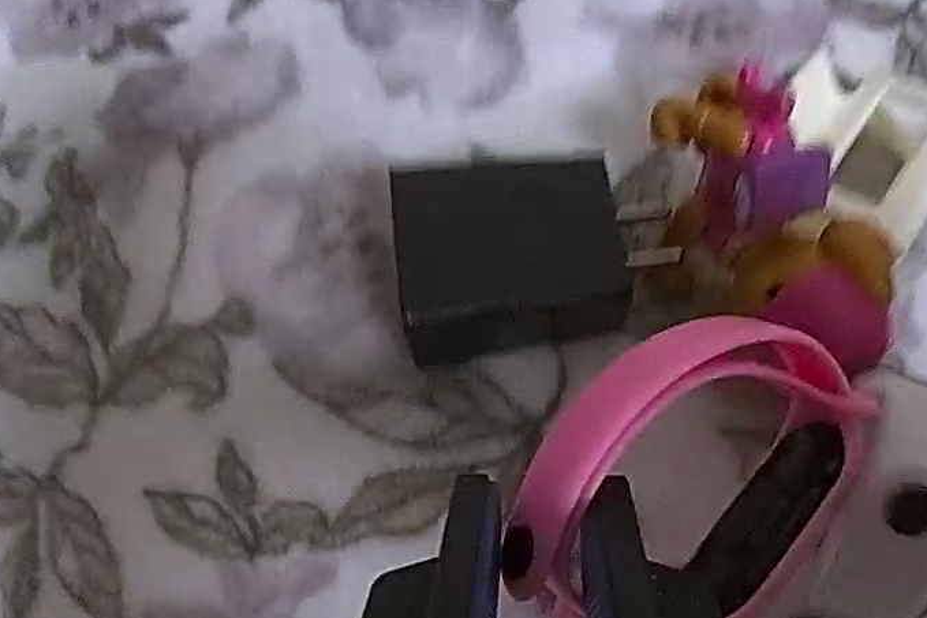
> As the camera sees it, how much left or right, up or down, and forward or back does the pink watch strap located at <716, 349> need to travel to get to the black boxy plug-in charger located at <511, 257>? Round it.
0.03 meters left, 0.02 meters up and 0.05 meters forward
> Is the black boxy plug-in charger narrow enough to fit between fingers that open to 0.029 meters?
No
